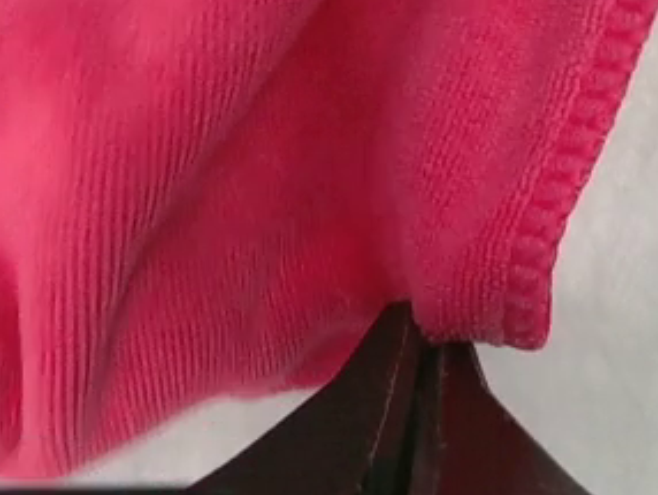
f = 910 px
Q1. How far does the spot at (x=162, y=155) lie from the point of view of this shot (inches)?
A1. 5.5 inches

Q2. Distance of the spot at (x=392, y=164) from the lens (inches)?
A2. 5.7 inches

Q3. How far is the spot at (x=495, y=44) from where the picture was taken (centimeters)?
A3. 13.7 centimeters

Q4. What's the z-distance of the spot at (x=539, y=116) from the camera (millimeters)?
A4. 135 millimeters

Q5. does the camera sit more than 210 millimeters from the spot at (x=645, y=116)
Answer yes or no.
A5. no

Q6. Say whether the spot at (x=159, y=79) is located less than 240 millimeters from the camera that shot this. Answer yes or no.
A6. yes

